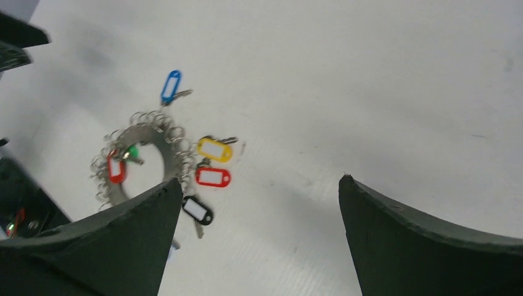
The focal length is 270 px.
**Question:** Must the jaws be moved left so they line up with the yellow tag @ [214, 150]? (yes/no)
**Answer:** Yes.

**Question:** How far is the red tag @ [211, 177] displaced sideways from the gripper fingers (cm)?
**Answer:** Left by 6.0 centimetres.

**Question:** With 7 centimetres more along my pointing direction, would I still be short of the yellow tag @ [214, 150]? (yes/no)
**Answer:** Yes.

